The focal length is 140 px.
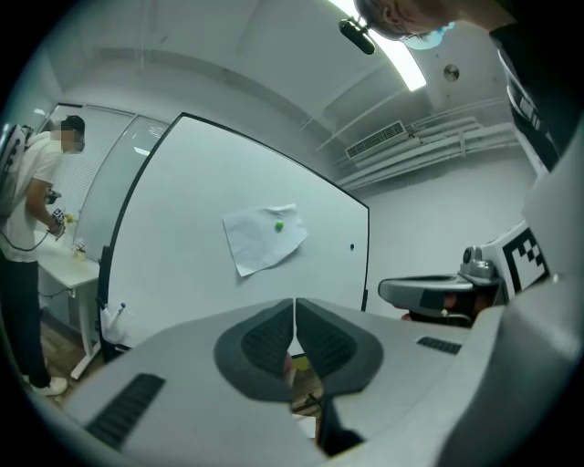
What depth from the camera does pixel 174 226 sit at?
34.5 cm

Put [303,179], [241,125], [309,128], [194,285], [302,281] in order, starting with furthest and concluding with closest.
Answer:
[309,128], [241,125], [303,179], [302,281], [194,285]

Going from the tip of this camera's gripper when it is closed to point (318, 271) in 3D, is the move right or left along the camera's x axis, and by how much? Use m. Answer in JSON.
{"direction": "right", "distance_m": 0.105}

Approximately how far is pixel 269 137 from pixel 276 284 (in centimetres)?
190.5

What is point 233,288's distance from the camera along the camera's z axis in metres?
0.413

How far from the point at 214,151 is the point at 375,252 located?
7.479 feet

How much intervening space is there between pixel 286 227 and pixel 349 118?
216.2 centimetres

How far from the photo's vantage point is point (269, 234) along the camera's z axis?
0.506 meters

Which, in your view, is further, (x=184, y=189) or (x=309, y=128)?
(x=309, y=128)

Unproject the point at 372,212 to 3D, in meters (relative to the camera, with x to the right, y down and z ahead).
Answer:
(1.377, -0.348, 2.172)

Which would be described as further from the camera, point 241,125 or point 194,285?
point 241,125

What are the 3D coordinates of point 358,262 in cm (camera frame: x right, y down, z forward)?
(39.2, 18.1, 77.3)

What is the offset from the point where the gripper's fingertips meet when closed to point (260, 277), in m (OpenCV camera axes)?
(-0.122, 0.108, 0.356)

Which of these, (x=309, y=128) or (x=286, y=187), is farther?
(x=309, y=128)

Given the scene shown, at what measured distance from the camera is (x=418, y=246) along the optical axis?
4.761 feet

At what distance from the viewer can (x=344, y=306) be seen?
670 millimetres

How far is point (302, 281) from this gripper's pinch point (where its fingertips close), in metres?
0.469

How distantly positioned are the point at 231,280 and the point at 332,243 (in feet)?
1.603

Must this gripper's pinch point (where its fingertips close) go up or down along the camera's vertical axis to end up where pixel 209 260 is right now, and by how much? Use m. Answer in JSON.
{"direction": "down", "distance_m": 0.035}

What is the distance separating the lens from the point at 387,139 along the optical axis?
4.435ft

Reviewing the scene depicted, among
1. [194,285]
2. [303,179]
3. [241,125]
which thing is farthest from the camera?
[241,125]

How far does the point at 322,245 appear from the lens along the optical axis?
0.637m

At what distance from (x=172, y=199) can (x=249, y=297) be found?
0.411 m

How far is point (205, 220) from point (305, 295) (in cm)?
47.6

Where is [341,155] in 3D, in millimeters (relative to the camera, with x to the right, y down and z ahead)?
(939, -1479, 2371)

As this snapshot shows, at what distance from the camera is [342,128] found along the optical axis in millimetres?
1637

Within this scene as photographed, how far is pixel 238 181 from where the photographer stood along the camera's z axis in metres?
0.471
